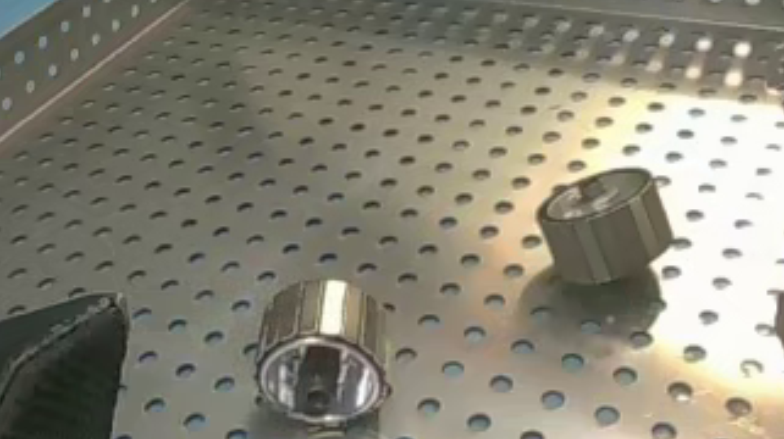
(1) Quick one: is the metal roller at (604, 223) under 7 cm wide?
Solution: yes
